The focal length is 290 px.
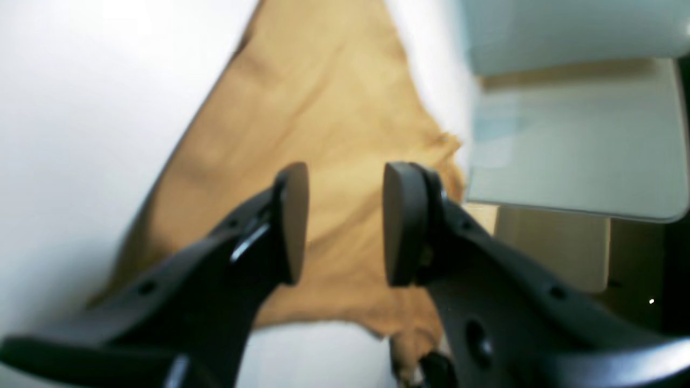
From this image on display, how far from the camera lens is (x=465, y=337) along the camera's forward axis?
79 millimetres

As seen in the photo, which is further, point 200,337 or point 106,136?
point 106,136

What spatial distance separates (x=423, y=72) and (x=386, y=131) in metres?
0.179

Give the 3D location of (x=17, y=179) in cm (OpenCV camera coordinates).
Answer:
(-13.1, -0.7, 11.2)

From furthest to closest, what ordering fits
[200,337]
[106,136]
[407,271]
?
[106,136] > [407,271] > [200,337]

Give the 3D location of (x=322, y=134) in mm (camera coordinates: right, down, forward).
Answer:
(-25, -56, 263)

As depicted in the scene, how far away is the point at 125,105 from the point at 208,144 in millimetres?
44

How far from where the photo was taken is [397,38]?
35.7 cm

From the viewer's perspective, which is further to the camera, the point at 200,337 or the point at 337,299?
the point at 337,299

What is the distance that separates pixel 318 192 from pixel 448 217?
0.608 feet

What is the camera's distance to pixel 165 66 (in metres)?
0.152

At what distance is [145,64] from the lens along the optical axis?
5.72 inches

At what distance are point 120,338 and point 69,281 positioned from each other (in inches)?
4.72

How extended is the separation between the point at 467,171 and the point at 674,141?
0.415 metres

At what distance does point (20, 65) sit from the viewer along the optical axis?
0.111m

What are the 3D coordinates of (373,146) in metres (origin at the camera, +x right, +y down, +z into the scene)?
(0.026, -0.058, 0.333)

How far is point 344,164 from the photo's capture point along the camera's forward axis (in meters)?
0.294

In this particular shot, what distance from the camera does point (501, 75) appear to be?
83.9cm

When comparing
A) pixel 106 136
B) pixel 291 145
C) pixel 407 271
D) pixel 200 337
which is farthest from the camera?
pixel 291 145

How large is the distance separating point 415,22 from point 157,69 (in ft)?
1.295

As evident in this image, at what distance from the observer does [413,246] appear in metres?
0.091

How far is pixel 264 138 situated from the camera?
209mm
